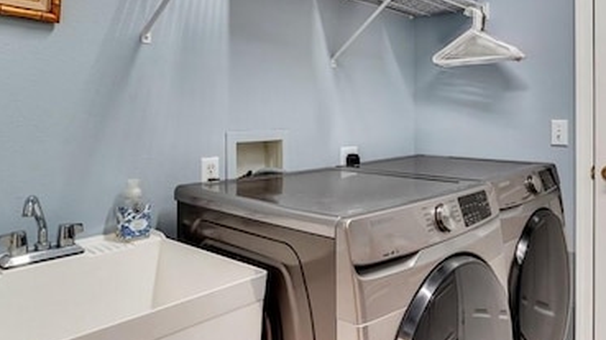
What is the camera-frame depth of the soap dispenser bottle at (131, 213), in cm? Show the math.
Edge pixels: (130, 178), (135, 240)
Real span across the view ≈ 18.2 cm
Span in pixels = sqrt((135 - 130)^2 + (240 - 178)^2) = 62 px
Focal length ≈ 460 px
Distance from the camera = focal length * real span / span in pixels = 460 * 18.2 / 62 = 135.0 cm
